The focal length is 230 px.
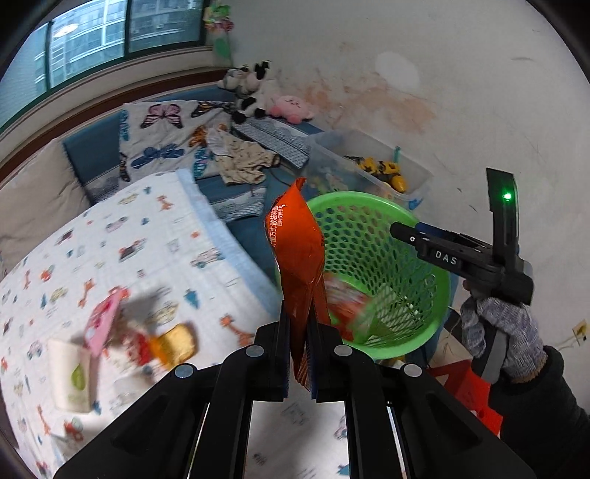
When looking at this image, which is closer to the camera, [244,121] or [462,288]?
[462,288]

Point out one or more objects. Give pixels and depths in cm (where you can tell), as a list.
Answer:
- green mesh basket (441,295)
- white tissue pack (72,372)
- red stool (464,387): 40.0 cm
- yellow packet (177,342): 21.0 cm
- pink packet (103,321)
- orange-red snack bag (295,251): 9.4 cm

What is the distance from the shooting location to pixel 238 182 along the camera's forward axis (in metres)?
0.916

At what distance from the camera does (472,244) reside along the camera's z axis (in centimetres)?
19.5

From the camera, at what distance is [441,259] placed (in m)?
0.170

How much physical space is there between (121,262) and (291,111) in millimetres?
1006

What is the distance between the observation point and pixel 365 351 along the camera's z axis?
0.230 meters

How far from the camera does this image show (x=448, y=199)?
0.736 m

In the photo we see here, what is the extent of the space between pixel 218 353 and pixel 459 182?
0.918 m

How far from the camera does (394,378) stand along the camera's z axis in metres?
0.067

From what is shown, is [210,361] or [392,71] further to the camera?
[392,71]

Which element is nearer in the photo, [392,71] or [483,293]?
[483,293]

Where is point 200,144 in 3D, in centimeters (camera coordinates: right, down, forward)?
(-44.1, -49.8, 91.5)

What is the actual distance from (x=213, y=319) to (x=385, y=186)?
575mm

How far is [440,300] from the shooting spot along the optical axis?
0.278 m

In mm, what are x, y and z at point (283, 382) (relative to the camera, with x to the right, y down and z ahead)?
(-4, 43, 66)

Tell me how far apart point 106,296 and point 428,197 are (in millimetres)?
1039

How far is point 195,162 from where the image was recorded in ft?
2.957
